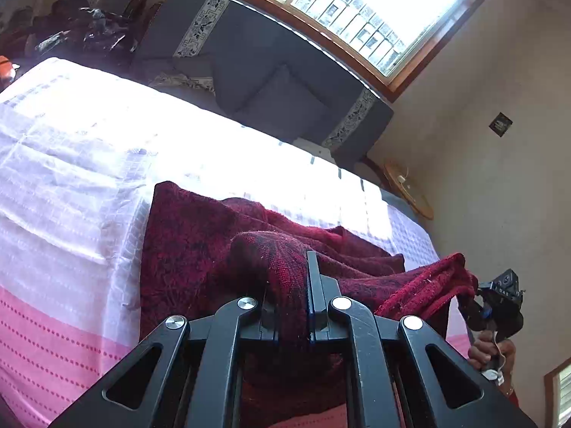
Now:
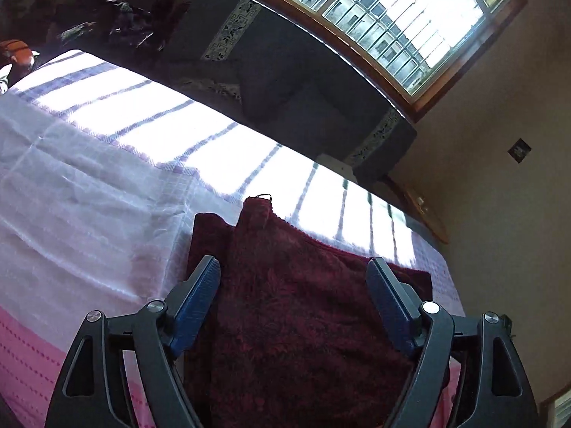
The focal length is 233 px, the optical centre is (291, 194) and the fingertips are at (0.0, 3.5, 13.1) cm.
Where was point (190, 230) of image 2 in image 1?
[150, 199]
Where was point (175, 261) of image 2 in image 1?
[136, 226]
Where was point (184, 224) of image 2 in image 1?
[145, 194]
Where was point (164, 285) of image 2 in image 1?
[125, 246]
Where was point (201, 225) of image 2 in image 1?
[158, 192]
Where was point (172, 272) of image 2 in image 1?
[133, 235]
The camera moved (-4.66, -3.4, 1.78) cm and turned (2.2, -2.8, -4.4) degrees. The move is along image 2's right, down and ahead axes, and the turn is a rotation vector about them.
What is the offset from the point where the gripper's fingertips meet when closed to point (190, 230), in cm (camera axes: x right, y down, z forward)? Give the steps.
In image 1: (150, 199)
Lens distortion: too large to triangulate
Estimated depth ≈ 23.2 cm
Right of the camera ≈ -11.0 cm
Down from the camera ≈ 3.8 cm
From the fingertips = (right, down, depth) - fingertips = (-11.0, 3.8, 23.2) - (0.0, 3.5, 13.1) = (-11.0, 0.3, 10.1) cm
Between the fingers? no
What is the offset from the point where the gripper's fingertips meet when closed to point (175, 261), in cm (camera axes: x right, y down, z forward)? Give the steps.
In image 1: (136, 226)
Lens distortion: too large to triangulate
Estimated depth ≈ 19.5 cm
Right of the camera ≈ -11.1 cm
Down from the camera ≈ 6.4 cm
From the fingertips = (right, down, depth) - fingertips = (-11.1, 6.4, 19.5) - (0.0, 3.5, 13.1) = (-11.1, 2.9, 6.4) cm
Between the fingers? no
